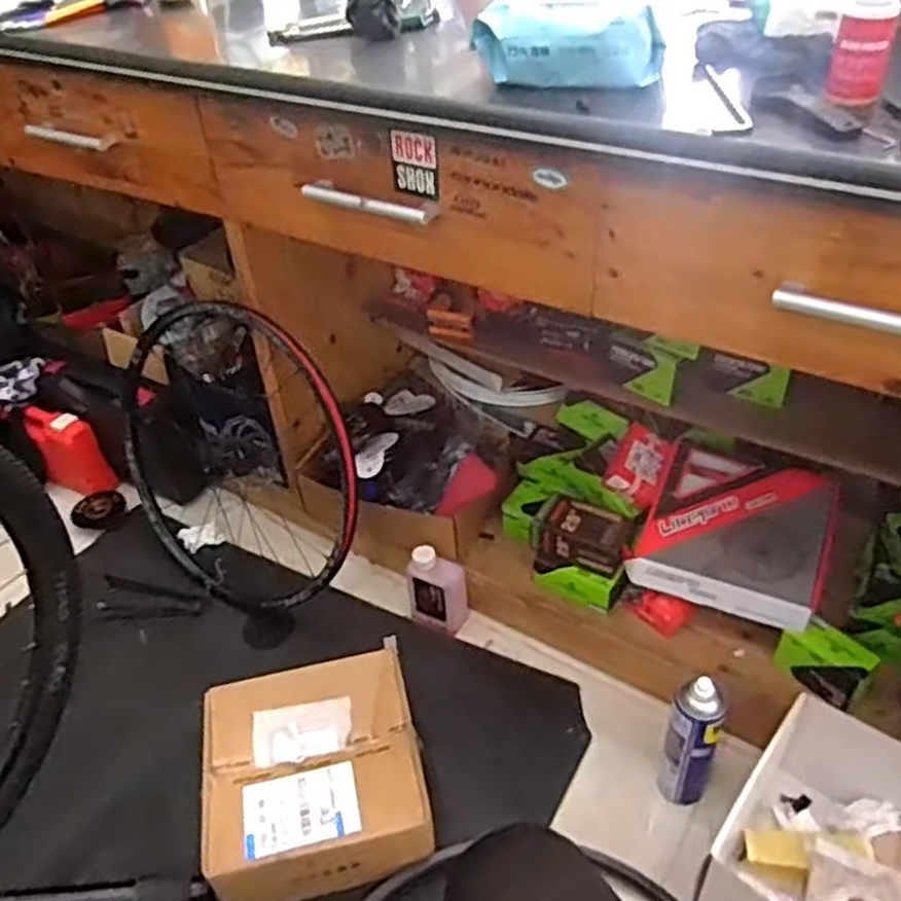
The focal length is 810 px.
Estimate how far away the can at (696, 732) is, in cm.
105.3
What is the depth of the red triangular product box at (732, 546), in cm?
119.7
